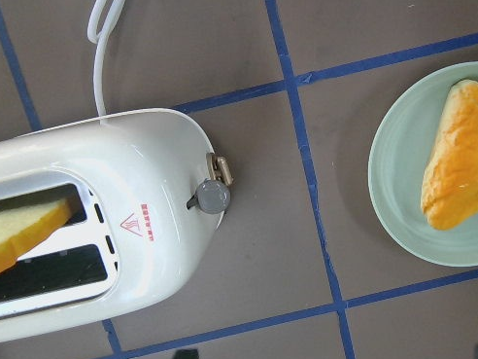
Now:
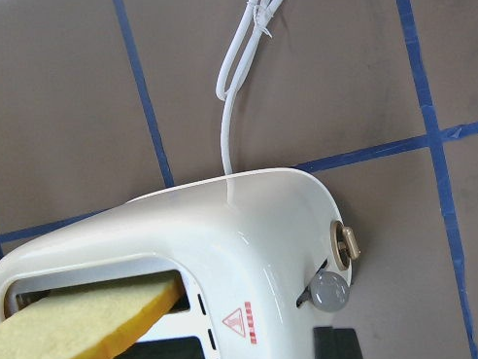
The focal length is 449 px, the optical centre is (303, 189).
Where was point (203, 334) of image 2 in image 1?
[101, 240]
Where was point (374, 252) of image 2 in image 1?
[244, 183]
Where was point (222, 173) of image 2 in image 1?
[97, 115]
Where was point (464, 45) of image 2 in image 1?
[312, 5]
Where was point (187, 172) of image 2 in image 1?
[55, 116]
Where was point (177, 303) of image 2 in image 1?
[73, 216]
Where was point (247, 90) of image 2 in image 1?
[118, 37]
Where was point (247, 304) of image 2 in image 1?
[144, 206]
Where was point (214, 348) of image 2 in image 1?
[112, 252]
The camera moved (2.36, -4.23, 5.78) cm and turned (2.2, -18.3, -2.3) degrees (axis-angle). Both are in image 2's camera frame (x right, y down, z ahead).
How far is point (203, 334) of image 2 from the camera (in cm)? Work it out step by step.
In image 1: (101, 240)
Lens distortion: small
Corrected for the turn = (101, 240) rotated by (-2.2, 18.3, 2.3) degrees = (254, 248)
Disparity in y = 248 - 334 = -86 px
Pixels from centre = 248 - 189 = 59 px
Depth = (focal length * move down - pixels from centre * move ahead) / disparity = (449 * (-4.23) - 59 * 5.78) / (-86) = (-1899.27 - 341.02) / (-86) = -2240.29 / (-86) = 26.0 cm
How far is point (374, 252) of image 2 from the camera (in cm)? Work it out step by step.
In image 1: (244, 183)
Lens distortion: small
Corrected for the turn = (244, 183) rotated by (-2.2, 18.3, 2.3) degrees = (389, 201)
Disparity in y = 201 - 252 = -51 px
Pixels from centre = 201 - 189 = 12 px
Depth = (focal length * move down - pixels from centre * move ahead) / disparity = (449 * (-4.23) - 12 * 5.78) / (-51) = (-1899.27 - 69.36) / (-51) = -1968.63 / (-51) = 38.6 cm
